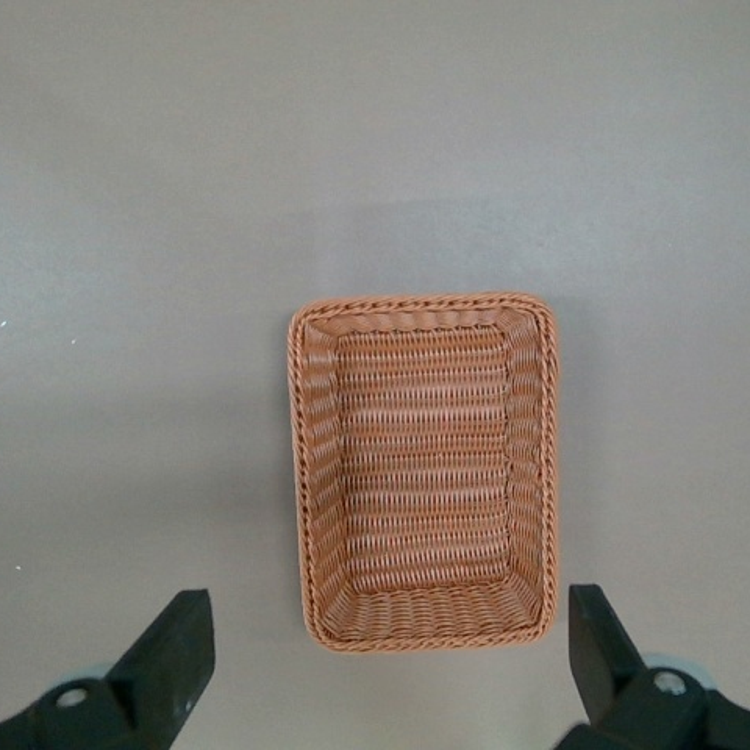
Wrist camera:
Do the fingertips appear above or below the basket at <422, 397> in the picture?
Below
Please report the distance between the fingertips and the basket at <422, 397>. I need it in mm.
Around 445 mm
